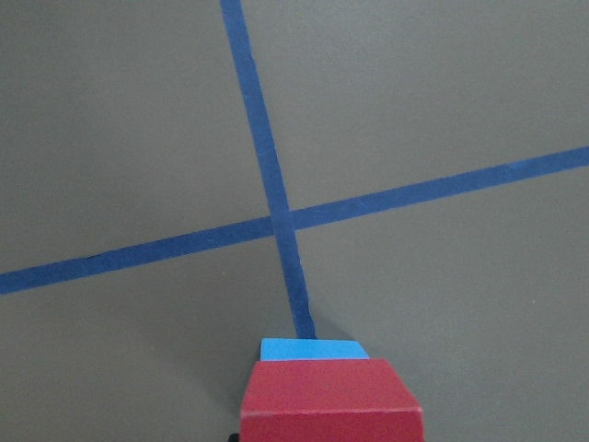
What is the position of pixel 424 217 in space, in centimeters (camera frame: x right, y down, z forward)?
(6.7, -0.3, 21.9)

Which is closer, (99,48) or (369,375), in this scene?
(369,375)

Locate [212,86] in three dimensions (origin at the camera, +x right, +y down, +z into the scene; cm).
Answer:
(-4.1, -6.8, 21.1)

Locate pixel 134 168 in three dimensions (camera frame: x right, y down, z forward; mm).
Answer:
(-78, -27, 209)

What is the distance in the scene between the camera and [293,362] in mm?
158

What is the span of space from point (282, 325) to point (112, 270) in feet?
0.29

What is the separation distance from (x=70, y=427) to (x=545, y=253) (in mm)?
257

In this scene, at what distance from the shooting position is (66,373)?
208 mm

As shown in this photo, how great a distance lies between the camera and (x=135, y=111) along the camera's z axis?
0.21 metres

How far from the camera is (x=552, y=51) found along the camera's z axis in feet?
0.73

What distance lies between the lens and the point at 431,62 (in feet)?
0.72

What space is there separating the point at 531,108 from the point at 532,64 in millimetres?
23

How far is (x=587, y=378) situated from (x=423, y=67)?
0.610ft

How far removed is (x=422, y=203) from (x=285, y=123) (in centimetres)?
8.1

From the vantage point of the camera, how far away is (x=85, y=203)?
20.8 cm

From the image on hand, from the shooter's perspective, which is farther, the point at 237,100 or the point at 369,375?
the point at 237,100

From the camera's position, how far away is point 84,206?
0.21 meters

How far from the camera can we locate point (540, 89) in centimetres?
22.3

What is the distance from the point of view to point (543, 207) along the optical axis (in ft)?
0.73

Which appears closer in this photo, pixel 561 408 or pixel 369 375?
pixel 369 375

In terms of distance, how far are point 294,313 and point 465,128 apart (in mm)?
129
